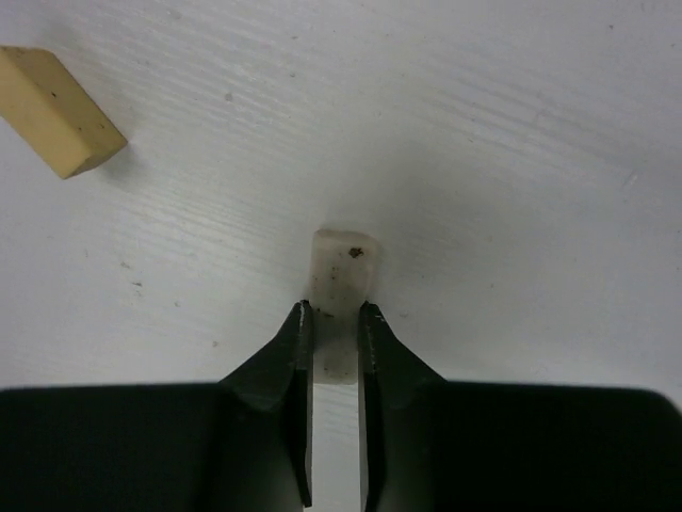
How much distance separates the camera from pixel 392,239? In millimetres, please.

Around 140 mm

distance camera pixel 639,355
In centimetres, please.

Around 15.8 cm

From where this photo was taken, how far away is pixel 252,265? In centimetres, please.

Around 14.4 cm

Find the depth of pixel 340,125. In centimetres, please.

Around 12.5 cm

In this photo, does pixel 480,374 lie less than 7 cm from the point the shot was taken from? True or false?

False

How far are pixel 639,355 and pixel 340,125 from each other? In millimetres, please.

Around 142 mm

